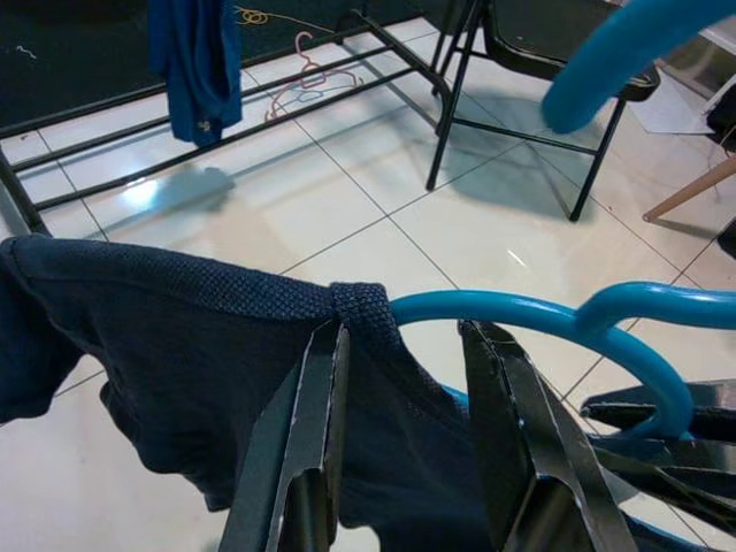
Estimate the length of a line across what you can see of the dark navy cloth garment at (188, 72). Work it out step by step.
Real size ≈ 13.7 cm
Endpoints: (157, 73), (238, 71)
Size in the image = √((238 − 157)² + (73 − 71)²) = 81 px
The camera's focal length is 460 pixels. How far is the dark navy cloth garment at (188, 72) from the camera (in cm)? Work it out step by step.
Distance from the camera = focal length × real size ÷ size in the image = 460 × 13.7 ÷ 81 = 77.8 cm
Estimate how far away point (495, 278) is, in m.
1.05
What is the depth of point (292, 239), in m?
0.98
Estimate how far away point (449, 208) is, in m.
1.12
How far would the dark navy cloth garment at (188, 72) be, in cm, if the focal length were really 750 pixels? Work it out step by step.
Distance from the camera = focal length × real size ÷ size in the image = 750 × 13.7 ÷ 81 = 126.9 cm
